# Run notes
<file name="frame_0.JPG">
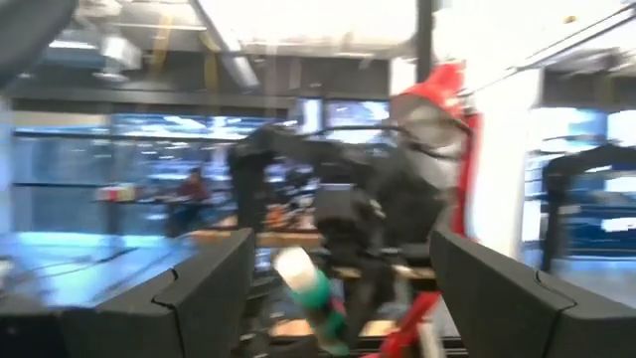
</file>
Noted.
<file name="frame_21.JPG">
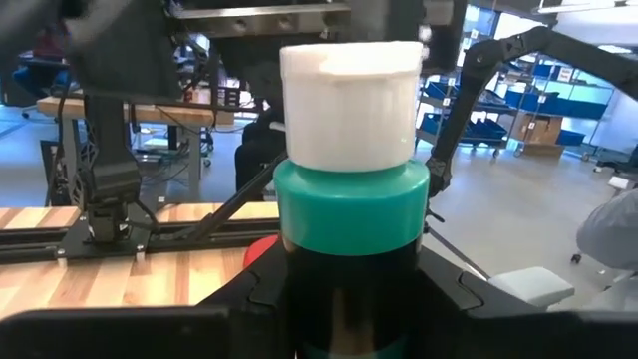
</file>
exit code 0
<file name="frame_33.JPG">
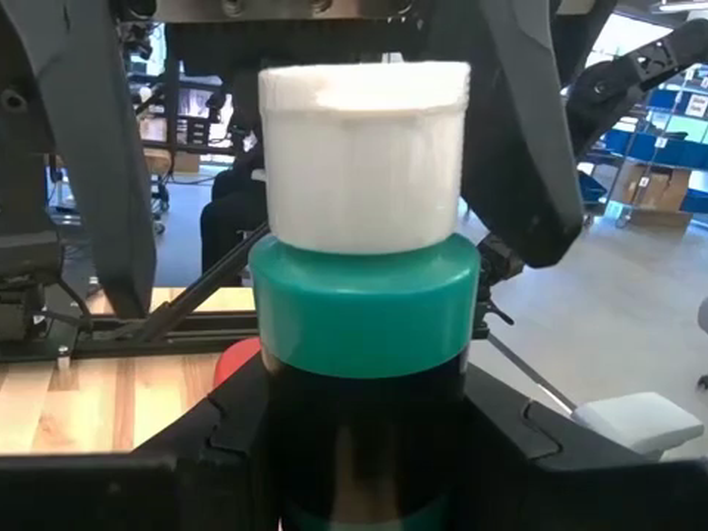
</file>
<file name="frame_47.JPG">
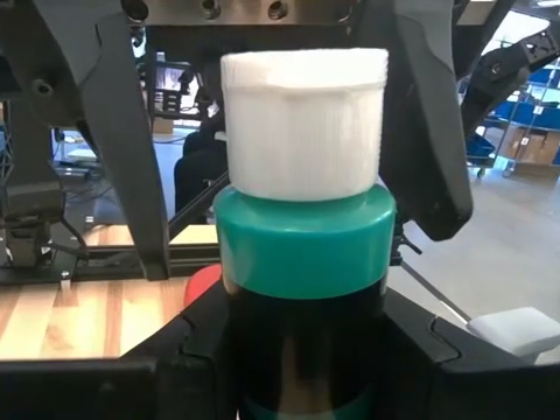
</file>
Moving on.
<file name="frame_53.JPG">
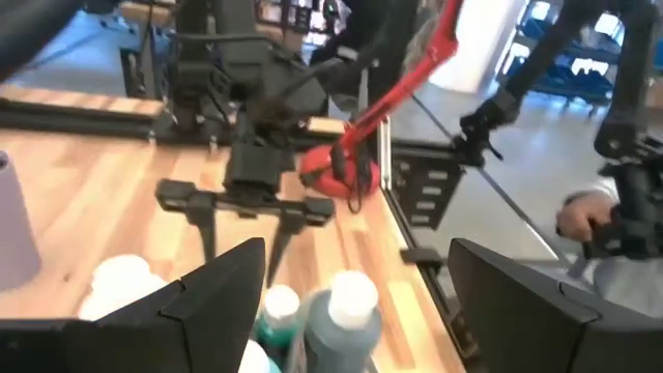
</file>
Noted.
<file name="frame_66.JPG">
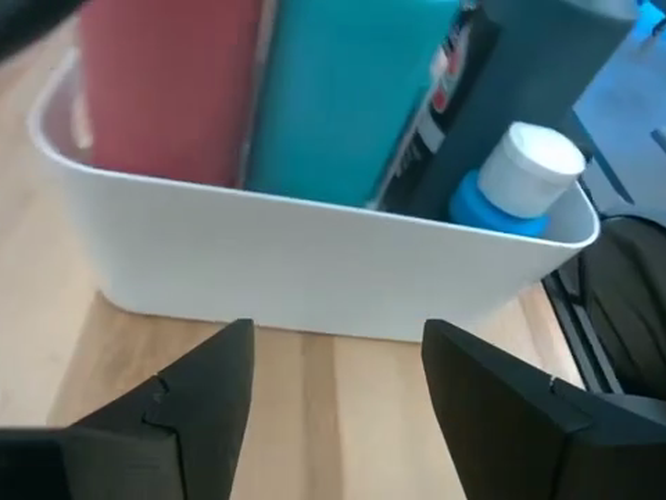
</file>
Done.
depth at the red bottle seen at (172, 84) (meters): 0.12
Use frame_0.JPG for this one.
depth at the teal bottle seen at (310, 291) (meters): 0.27
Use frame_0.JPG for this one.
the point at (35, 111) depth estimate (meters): 4.30
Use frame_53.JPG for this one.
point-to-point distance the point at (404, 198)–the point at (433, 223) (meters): 0.12
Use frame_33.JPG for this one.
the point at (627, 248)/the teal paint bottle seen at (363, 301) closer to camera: teal paint bottle seen at (363, 301)
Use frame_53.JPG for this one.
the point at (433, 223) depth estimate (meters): 0.84
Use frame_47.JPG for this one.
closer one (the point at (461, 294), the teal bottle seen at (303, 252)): teal bottle seen at (303, 252)
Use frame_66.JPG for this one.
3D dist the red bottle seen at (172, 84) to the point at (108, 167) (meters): 0.04
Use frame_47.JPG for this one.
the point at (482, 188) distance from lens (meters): 4.83
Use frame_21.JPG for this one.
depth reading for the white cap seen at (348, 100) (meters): 0.06
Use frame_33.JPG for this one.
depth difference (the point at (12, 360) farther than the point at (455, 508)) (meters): 0.41
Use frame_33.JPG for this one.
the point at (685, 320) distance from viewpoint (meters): 3.39
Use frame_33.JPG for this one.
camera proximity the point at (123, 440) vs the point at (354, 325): point at (354, 325)
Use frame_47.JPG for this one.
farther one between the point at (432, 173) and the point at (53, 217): point at (53, 217)
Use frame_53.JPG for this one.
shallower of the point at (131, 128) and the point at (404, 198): point at (131, 128)
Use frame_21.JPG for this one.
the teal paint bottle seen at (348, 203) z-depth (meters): 0.06
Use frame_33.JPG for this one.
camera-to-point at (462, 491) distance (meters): 0.08
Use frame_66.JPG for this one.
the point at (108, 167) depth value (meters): 0.14
